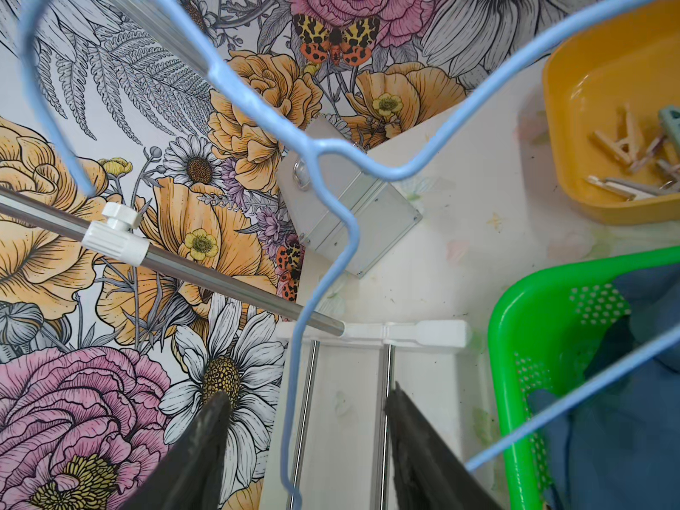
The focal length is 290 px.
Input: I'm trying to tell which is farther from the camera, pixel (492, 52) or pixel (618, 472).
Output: Pixel (492, 52)
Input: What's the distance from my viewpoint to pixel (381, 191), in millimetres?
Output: 457 mm
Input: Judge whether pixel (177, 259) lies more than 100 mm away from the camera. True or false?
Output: True
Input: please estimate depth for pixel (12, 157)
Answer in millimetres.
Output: 349 mm
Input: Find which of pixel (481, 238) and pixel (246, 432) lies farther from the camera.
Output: Pixel (246, 432)
